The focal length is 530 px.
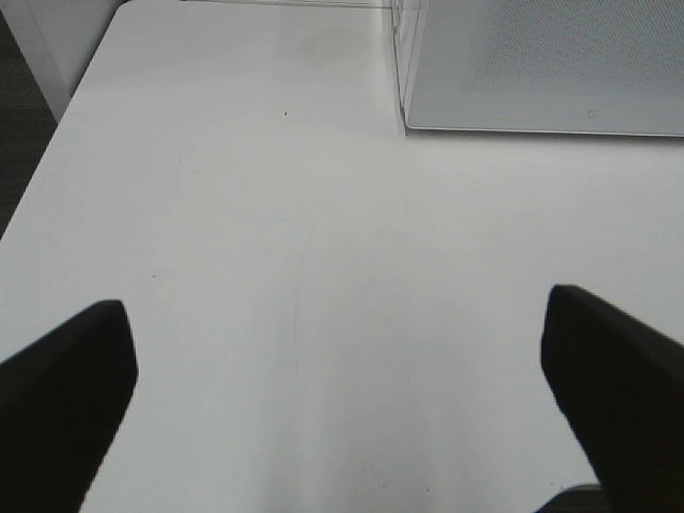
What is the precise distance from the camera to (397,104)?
22.51 inches

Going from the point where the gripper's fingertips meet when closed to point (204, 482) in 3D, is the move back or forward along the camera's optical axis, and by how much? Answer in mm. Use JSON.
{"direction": "forward", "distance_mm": 214}

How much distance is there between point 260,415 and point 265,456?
1.08 inches

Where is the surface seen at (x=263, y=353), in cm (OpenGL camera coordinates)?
(-5.6, -8.9, -39.0)

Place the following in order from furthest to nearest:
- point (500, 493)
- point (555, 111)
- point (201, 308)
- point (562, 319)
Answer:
point (555, 111), point (201, 308), point (500, 493), point (562, 319)

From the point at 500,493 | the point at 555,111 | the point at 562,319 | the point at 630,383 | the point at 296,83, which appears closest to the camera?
the point at 630,383

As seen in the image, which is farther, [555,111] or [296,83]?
[296,83]

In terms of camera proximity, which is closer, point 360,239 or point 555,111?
point 360,239

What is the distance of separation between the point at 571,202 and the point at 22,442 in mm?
490

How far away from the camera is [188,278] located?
42.7 cm

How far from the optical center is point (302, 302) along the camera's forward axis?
0.42 metres

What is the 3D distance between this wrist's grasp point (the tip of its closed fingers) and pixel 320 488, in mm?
250

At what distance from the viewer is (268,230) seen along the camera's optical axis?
0.46 m

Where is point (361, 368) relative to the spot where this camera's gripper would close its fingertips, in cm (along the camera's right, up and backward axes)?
(1.6, -6.7, -26.4)

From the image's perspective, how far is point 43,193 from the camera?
47.6cm

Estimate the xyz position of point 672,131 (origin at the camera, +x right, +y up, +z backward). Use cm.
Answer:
(33.0, 10.0, -52.7)

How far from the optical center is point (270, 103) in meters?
0.57

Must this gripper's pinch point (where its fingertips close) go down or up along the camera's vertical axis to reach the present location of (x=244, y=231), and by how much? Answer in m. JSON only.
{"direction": "up", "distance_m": 0.033}

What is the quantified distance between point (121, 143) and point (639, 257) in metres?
0.49

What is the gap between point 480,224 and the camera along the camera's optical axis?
18.57 inches

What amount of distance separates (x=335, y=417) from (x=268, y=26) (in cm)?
49.1

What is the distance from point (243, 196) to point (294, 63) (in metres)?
0.21

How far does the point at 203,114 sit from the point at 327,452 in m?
0.36

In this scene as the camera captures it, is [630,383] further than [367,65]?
No

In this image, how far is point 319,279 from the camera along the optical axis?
0.43 meters

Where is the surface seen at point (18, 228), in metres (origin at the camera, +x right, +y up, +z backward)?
(-0.272, 0.004, -0.452)

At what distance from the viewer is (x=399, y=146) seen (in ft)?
1.74
